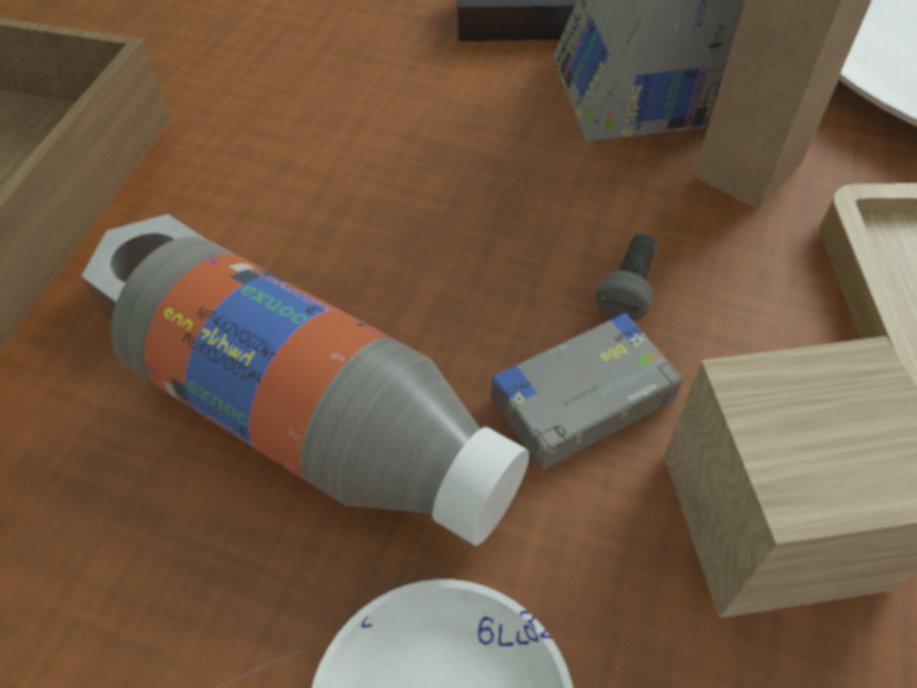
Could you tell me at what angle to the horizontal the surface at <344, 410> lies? 26 degrees
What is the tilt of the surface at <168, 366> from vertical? 25 degrees
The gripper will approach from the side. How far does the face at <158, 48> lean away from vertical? 90 degrees
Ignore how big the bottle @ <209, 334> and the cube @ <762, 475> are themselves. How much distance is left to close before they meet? 47 mm
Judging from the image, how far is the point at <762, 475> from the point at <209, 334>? 154 mm
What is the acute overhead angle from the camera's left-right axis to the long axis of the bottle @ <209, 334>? 33 degrees
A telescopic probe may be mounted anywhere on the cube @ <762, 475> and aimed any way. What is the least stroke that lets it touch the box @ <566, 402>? 15 mm
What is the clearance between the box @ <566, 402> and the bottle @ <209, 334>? 12 mm
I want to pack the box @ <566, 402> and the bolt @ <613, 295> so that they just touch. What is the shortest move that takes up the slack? 6 mm
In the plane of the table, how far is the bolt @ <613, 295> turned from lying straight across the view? 68 degrees
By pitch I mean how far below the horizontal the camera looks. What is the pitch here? 53 degrees
